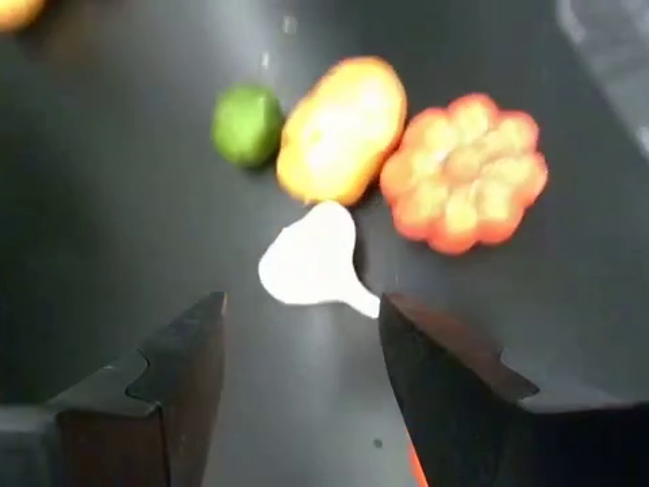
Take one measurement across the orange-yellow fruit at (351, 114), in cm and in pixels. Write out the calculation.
True size: about 9.2 cm
Endpoints: (300, 199), (384, 61)
Apparent size = sqrt((384 - 300)^2 + (199 - 61)^2) = 162 px
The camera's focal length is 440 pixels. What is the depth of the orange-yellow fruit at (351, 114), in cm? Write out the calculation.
Distance from the camera = focal length * true size / apparent size = 440 * 9.2 / 162 = 25.0 cm
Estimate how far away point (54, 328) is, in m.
0.34
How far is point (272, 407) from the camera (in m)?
0.28
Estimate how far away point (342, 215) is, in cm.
24.8
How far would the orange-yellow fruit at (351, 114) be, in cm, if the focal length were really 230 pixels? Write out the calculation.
Distance from the camera = focal length * true size / apparent size = 230 * 9.2 / 162 = 13.1 cm
